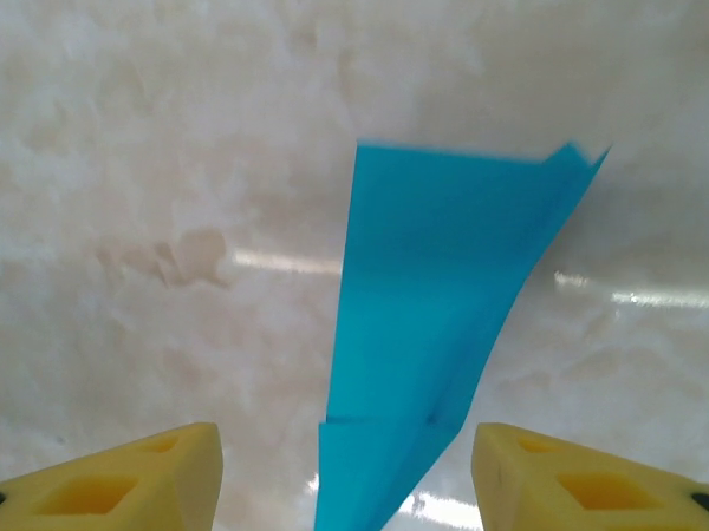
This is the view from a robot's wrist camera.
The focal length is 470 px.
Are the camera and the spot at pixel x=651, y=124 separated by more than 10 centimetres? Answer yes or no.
Yes
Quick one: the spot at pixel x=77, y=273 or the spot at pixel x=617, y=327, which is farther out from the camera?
The spot at pixel x=77, y=273
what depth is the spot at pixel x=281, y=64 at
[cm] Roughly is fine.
~20 centimetres
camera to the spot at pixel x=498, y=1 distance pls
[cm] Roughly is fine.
~17 centimetres
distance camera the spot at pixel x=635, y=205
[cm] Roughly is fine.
~16 centimetres
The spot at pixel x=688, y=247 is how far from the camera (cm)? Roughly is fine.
~16 centimetres
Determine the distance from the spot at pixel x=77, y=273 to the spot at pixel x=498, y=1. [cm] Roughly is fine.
~23 centimetres
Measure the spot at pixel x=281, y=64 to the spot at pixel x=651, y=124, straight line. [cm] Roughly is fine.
~14 centimetres
